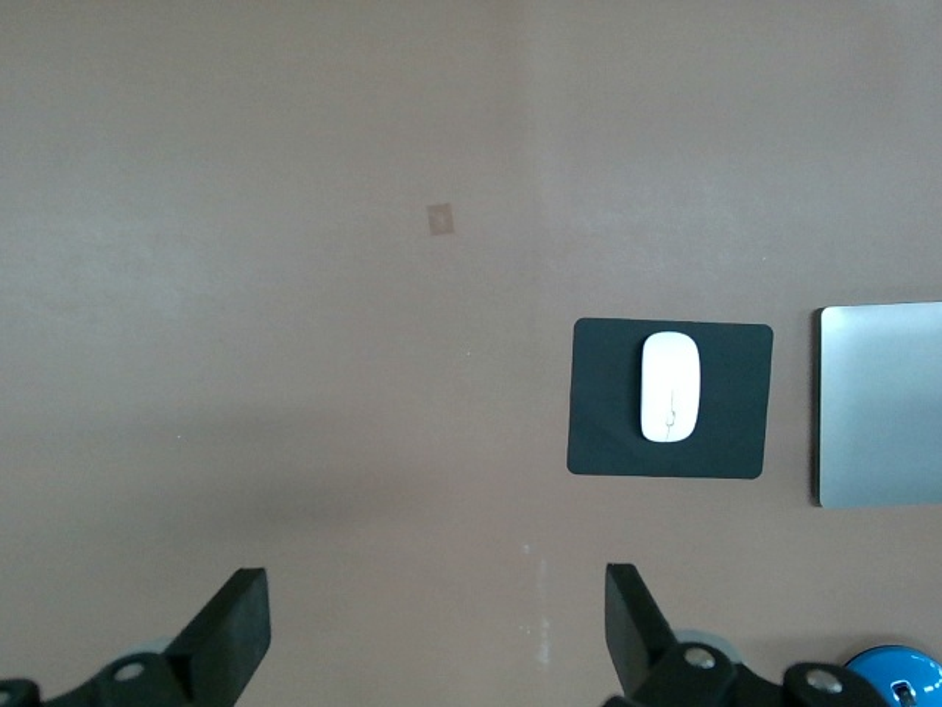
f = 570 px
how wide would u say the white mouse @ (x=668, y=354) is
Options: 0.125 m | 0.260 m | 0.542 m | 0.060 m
0.060 m
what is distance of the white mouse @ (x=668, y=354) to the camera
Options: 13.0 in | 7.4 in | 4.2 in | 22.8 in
22.8 in
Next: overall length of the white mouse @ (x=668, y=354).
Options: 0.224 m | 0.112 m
0.112 m
